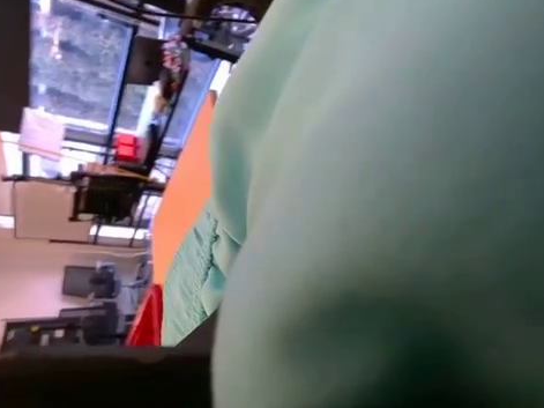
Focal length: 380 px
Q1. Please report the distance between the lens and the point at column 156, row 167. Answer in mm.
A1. Approximately 2633 millimetres.

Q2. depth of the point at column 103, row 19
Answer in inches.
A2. Its depth is about 114.9 inches.

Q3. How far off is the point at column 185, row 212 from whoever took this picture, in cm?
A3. 122.8 centimetres, roughly.

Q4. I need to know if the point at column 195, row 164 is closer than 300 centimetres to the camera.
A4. yep

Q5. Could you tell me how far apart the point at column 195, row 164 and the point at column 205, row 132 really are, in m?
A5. Best guess: 0.112 metres.

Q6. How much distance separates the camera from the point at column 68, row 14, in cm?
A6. I'd say 282.7 centimetres.

